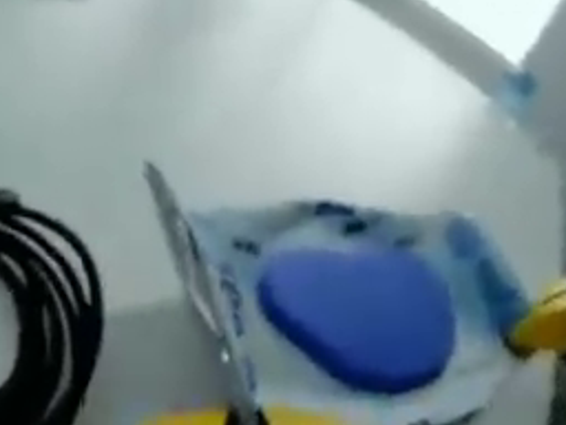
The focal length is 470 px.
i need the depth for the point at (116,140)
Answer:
Roughly 10in from the viewpoint.
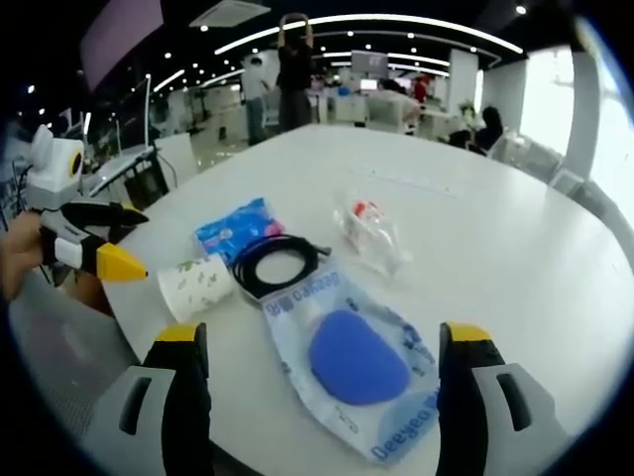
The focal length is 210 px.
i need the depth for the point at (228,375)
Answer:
Roughly 6in from the viewpoint.
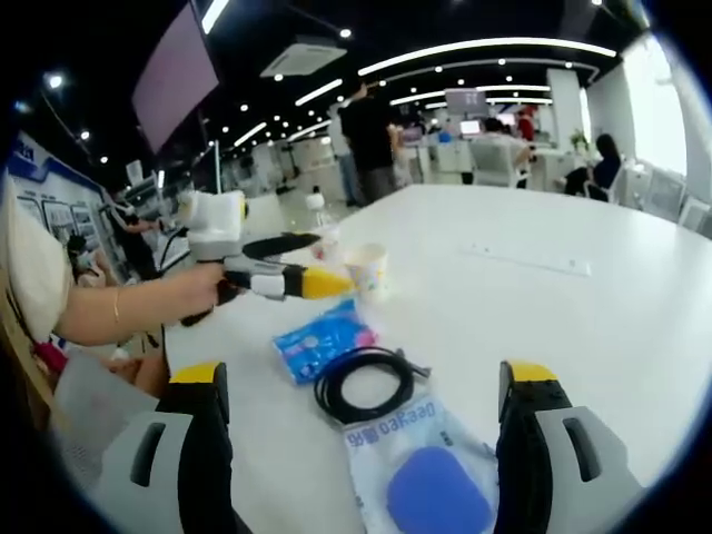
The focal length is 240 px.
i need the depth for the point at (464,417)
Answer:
Roughly 7in from the viewpoint.
